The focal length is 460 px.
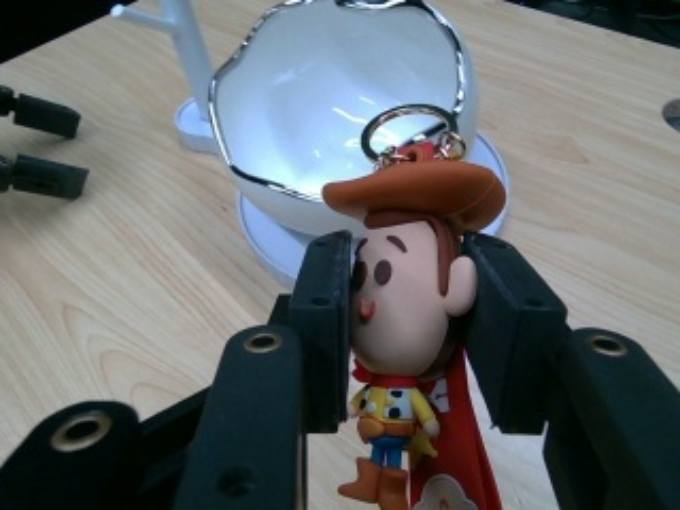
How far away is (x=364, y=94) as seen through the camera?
0.945 feet

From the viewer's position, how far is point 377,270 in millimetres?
93

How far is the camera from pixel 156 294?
0.899 feet

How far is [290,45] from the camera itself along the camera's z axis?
266mm

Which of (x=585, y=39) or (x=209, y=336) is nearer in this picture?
(x=209, y=336)

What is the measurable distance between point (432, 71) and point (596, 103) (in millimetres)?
171

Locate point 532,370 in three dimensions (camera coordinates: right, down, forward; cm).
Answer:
(3.1, 1.9, 7.2)

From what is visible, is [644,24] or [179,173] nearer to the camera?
[179,173]

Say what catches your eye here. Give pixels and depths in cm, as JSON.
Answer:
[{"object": "small cowboy figure keychain", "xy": [406, 309], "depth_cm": 8.8}]

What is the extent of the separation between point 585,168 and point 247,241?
0.735 feet

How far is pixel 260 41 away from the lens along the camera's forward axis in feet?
0.838

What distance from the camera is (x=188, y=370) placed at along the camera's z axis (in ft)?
0.791

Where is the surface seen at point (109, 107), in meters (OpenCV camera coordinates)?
(-0.194, -0.125, 0.402)

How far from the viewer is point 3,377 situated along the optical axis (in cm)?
25.3

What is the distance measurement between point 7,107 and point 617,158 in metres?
0.431

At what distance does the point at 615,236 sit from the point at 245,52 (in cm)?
23.4

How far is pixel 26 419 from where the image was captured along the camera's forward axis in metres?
0.236

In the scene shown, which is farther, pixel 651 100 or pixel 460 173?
pixel 651 100
